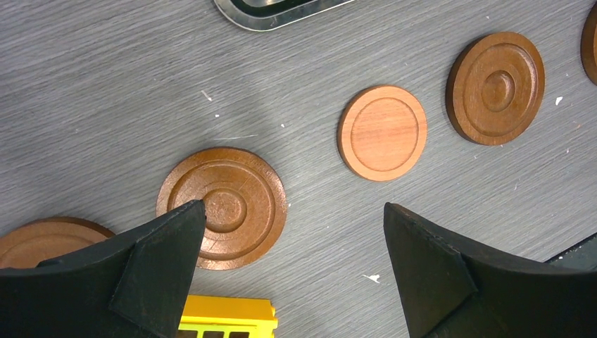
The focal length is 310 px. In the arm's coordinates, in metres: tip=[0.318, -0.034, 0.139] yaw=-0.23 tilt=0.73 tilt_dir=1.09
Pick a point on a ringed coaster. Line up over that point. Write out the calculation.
Ringed coaster: pixel (496, 80)
Spot straight below the gripper: (265, 169)
Error right in the picture ≈ 0.232 m
Error up in the picture ≈ 0.081 m
Picture right, in the arm's axes = (cos(yaw), sin(yaw)) = (cos(-0.23), sin(-0.23)) = (0.974, -0.228)
Picture up, in the arm's axes = (-sin(yaw), cos(yaw)) = (0.228, 0.974)
Move = error right · picture right + error up · picture up = 0.232 · (0.974, -0.228) + 0.081 · (0.228, 0.974) = (0.244, 0.026) m
New position = tip + move = (0.318, -0.034) + (0.244, 0.026) = (0.562, -0.008) m
Length of the move = √(0.244² + 0.026²) = 0.245 m
Lined up to begin with (within 0.02 m)? 0.245 ≥ 0.02, so no
